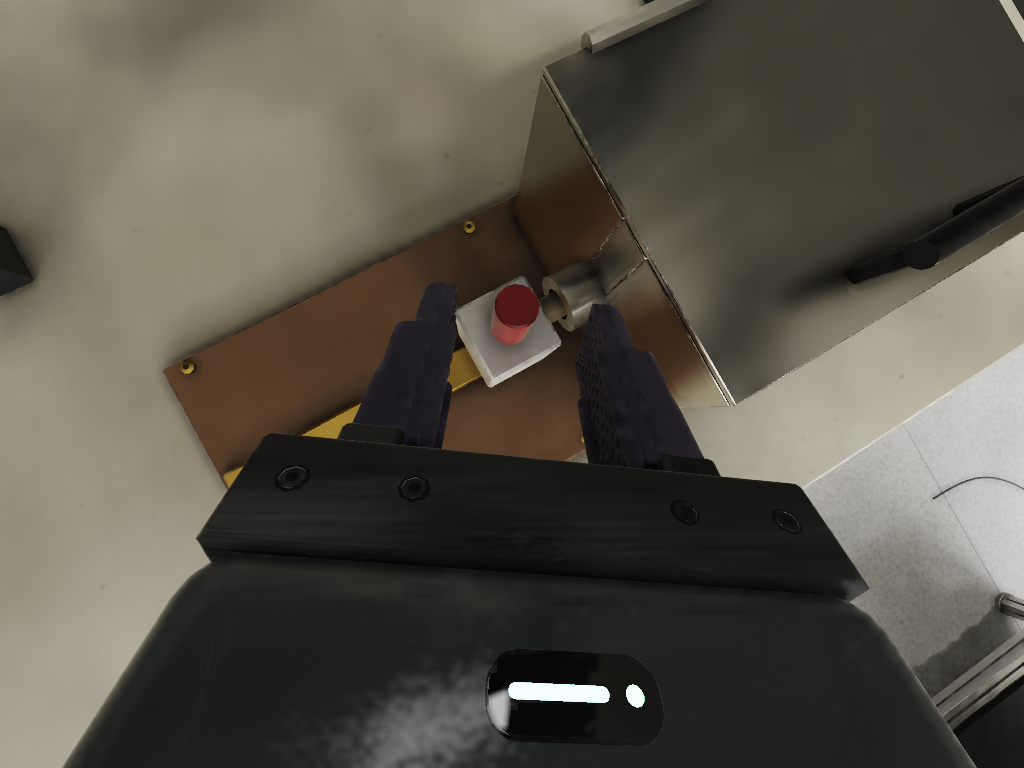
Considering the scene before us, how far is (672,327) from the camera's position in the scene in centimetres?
16.2

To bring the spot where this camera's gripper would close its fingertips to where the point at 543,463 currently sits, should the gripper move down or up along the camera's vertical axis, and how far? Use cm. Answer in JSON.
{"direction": "down", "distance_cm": 3.5}

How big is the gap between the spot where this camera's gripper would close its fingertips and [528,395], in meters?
0.110

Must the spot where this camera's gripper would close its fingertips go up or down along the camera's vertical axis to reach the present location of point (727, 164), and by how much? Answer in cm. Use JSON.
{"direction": "up", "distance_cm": 6.4}

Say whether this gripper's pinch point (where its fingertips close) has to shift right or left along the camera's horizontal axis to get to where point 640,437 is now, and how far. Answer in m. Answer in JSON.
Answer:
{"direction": "right", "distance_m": 0.027}

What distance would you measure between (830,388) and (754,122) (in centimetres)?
21.4

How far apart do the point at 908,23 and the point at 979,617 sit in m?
1.913

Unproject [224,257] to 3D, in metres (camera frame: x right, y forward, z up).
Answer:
(-0.183, 0.256, 0.081)

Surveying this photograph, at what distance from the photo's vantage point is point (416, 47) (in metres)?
0.277

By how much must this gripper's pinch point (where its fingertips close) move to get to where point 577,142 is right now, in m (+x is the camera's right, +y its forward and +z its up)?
(0.023, 0.005, 0.073)

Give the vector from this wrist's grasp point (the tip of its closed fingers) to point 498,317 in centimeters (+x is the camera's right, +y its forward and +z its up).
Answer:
(-0.8, 0.5, 0.4)

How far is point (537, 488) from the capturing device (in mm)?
64

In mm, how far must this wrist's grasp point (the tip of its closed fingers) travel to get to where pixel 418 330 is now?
49

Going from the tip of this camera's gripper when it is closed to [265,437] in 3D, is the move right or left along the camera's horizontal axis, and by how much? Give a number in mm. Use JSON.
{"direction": "left", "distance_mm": 43}

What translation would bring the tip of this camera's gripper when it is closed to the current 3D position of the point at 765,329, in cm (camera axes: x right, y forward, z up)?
(9.4, 0.1, -0.1)

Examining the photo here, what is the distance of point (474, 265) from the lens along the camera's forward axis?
261 millimetres

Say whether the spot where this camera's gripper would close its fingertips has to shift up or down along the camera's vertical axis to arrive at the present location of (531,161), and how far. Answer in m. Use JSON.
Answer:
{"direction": "up", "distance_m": 0.090}

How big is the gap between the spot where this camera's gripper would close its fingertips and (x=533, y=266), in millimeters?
126

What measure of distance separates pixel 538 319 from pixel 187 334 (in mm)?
222

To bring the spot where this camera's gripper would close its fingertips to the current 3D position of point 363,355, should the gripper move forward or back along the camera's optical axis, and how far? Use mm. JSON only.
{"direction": "forward", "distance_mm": 98}
